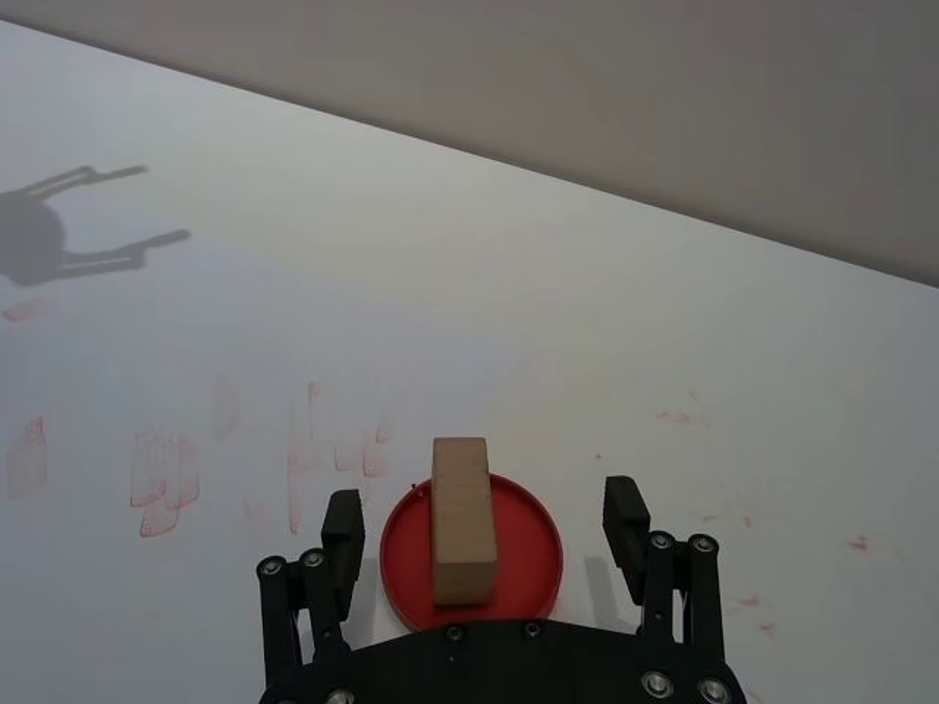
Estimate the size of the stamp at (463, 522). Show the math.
True size ≈ 5.4 cm
Opposite edges: (461, 437), (465, 605)
Apparent size = √((465 - 461)² + (605 - 437)²) = 168 px
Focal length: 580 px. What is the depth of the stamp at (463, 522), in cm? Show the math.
Distance from the camera = focal length · true size / apparent size = 580 · 5.4 / 168 = 18.6 cm
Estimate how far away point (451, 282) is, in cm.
31.7
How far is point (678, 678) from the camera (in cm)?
9.9
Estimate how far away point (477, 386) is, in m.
0.27
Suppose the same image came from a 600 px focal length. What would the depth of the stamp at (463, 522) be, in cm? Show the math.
Distance from the camera = focal length · true size / apparent size = 600 · 5.4 / 168 = 19.3 cm
